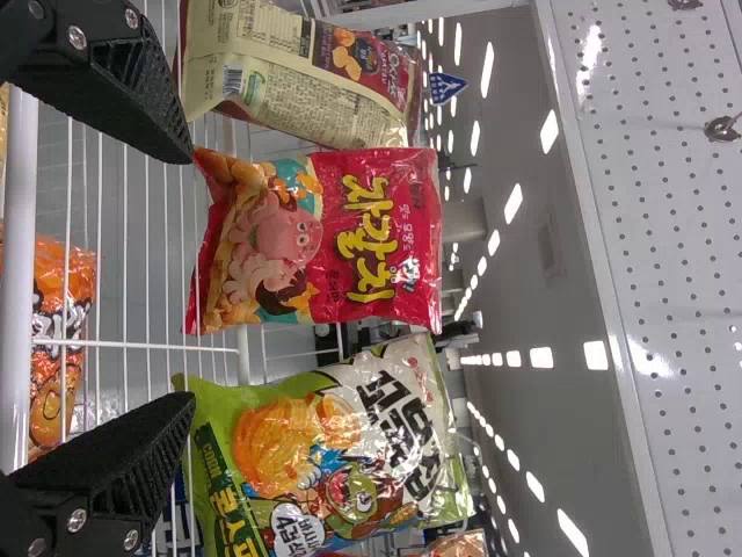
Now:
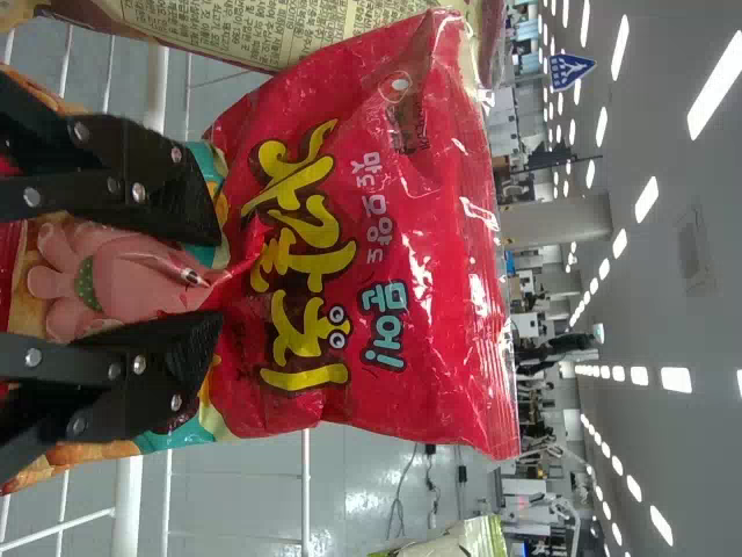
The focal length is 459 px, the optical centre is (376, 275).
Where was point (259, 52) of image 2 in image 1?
[313, 134]
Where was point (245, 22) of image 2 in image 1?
[311, 122]
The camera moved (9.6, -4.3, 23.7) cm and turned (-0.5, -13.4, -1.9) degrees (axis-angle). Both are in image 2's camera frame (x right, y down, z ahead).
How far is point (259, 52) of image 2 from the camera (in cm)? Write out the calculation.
Match in image 1: (313, 134)
Lens distortion: small
Without the rotation = (313, 134) rotated by (0.5, 13.4, 1.9) degrees = (426, 130)
Shift in x = 426 - 259 = 167 px
Pixels from centre = 426 - 376 = 50 px
Depth = (focal length × move right - pixels from centre × move ahead) / shift = (459 × 9.6 - 50 × 23.7) / 167 = (4406.4 - 1185) / 167 = 3221.4 / 167 = 19.3 cm
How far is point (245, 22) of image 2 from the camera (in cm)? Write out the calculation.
Match in image 1: (311, 122)
Lens distortion: small
Without the rotation = (311, 122) rotated by (0.5, 13.4, 1.9) degrees = (424, 118)
Shift in x = 424 - 245 = 179 px
Pixels from centre = 424 - 376 = 48 px
Depth = (focal length × move right - pixels from centre × move ahead) / shift = (459 × 9.6 - 48 × 23.7) / 179 = (4406.4 - 1137.6) / 179 = 3268.8 / 179 = 18.3 cm
